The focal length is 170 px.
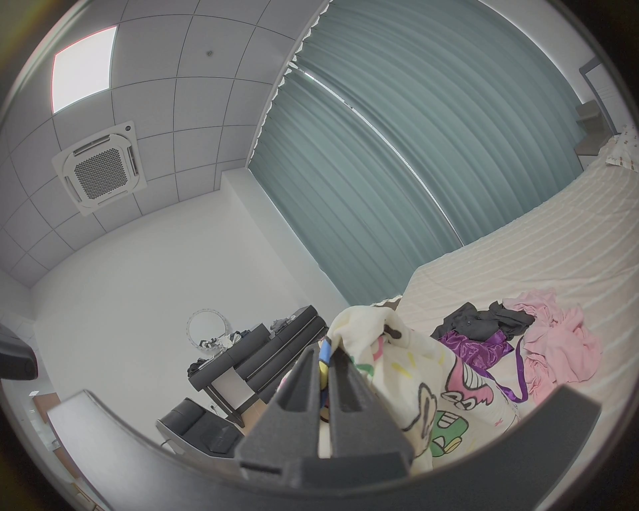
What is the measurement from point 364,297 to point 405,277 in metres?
0.69

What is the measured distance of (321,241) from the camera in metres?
2.23

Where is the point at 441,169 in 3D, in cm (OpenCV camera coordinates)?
(93.6, -66.0, 105.3)

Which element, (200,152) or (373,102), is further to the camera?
(200,152)

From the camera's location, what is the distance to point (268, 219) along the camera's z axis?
2.37 m

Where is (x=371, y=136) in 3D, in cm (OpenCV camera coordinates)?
(45.8, -102.6, 126.4)

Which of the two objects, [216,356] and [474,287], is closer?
[474,287]

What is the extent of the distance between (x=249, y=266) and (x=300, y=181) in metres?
1.34

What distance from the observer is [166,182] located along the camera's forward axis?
1.68 metres

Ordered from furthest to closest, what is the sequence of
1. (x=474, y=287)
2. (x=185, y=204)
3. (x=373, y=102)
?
1. (x=185, y=204)
2. (x=373, y=102)
3. (x=474, y=287)

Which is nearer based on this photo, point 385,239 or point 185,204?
point 385,239

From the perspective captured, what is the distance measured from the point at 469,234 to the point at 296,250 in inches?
78.58

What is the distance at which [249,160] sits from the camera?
2470mm

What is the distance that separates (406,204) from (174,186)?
2851 millimetres

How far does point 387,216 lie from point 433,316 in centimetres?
110.2

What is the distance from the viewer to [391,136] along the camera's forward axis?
1.17 metres

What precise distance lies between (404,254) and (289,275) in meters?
1.41

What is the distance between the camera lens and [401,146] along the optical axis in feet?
3.82

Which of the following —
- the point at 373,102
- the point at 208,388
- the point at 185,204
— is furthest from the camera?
the point at 185,204

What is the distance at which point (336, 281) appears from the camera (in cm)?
239.5

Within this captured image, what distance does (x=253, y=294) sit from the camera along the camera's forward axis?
2.18m

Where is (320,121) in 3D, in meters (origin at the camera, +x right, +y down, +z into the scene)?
(0.022, -1.355, 1.466)

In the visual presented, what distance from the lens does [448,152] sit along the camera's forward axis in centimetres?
96.3
